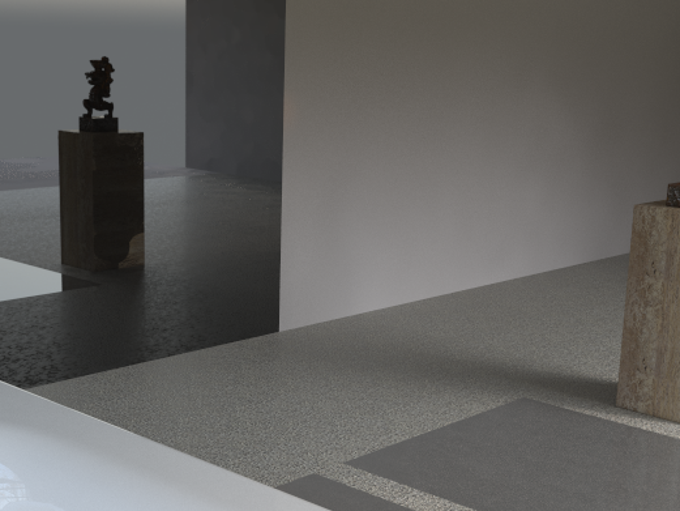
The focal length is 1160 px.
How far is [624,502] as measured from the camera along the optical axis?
3.11 m

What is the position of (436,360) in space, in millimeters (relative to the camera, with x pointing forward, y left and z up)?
(4466, -374, -405)

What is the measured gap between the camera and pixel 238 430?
3.58m

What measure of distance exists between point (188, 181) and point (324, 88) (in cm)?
80

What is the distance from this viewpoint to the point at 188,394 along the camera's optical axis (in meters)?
3.94

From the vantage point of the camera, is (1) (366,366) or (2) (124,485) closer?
(2) (124,485)

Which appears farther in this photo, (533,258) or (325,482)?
(533,258)

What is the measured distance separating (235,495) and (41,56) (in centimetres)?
241

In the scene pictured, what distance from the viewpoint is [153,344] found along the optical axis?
4326mm

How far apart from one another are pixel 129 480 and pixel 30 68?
2271 mm

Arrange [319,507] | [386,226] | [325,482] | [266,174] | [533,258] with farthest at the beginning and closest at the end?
[533,258], [386,226], [266,174], [325,482], [319,507]

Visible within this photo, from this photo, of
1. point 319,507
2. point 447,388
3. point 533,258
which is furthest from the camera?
point 533,258

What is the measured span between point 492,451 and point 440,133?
228 centimetres

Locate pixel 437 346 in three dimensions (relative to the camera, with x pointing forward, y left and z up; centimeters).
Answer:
(466, -40, -37)

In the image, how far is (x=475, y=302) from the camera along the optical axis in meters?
5.50

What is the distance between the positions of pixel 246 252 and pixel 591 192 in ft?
8.75

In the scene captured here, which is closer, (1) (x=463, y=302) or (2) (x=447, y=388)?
(2) (x=447, y=388)

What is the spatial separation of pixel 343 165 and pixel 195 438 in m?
1.81

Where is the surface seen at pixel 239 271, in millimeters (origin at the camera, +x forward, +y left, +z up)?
(4603, 400, -63)

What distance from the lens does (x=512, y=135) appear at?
5882mm

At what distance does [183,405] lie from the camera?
12.5ft

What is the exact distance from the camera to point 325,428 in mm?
3635

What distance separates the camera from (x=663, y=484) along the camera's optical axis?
3.25 m
